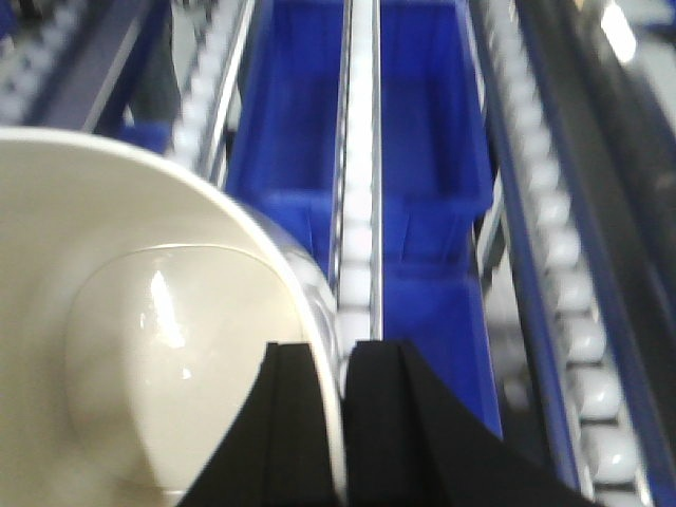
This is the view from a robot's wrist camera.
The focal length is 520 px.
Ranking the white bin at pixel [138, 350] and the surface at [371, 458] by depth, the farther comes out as the white bin at pixel [138, 350].
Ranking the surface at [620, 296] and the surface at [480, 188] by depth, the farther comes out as the surface at [480, 188].
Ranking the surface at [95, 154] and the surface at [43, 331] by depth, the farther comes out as the surface at [43, 331].
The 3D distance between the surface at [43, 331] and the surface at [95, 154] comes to 8 centimetres.
